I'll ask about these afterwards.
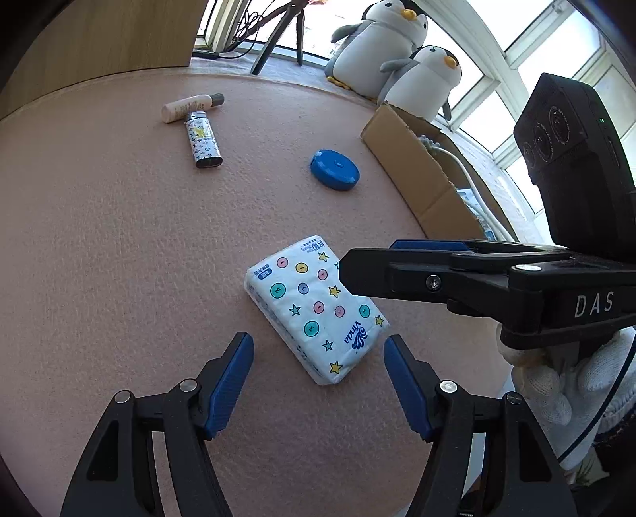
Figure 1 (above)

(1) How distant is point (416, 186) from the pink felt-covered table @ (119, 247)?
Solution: 0.280 m.
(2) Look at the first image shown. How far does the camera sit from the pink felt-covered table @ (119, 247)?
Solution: 0.114 m.
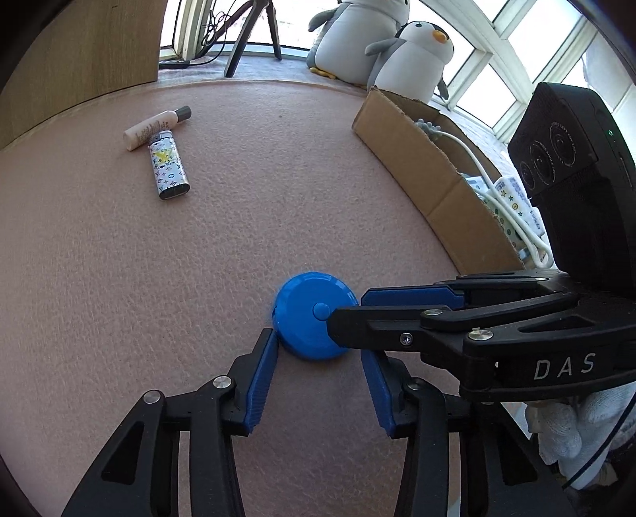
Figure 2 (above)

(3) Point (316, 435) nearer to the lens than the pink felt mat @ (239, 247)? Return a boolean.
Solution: True
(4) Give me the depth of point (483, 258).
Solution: 0.179 m.
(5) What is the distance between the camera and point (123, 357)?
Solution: 0.091 m.
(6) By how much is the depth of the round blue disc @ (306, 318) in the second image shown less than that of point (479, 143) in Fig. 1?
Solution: 0.881 m.
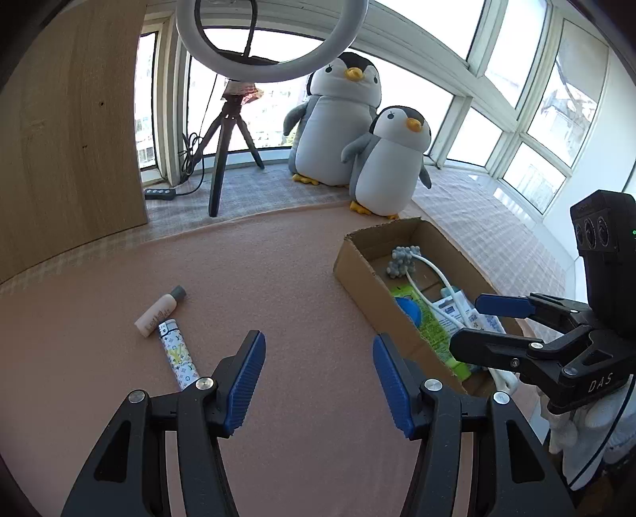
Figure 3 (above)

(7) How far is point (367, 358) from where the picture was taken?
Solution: 0.257 m.
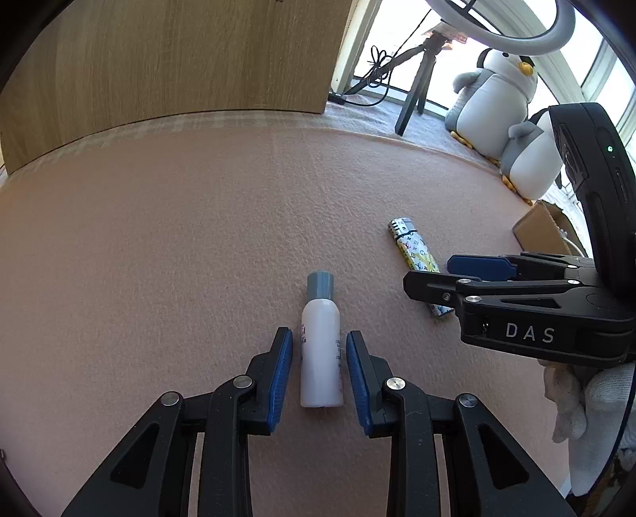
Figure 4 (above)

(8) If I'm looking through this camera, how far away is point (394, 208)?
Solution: 0.203 m.
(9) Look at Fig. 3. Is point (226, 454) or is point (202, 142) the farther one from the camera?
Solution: Point (202, 142).
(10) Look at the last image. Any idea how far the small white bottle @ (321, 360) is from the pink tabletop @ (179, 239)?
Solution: 0.115 m.
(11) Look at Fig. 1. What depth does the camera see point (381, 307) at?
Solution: 0.181 m.
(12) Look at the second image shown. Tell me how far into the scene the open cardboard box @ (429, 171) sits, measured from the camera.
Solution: 0.199 m.
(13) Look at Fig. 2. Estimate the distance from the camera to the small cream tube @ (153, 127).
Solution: 0.150 m.
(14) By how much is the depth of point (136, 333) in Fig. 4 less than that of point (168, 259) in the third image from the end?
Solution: 0.021 m.
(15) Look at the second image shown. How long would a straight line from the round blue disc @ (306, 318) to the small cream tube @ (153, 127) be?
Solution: 0.206 m.
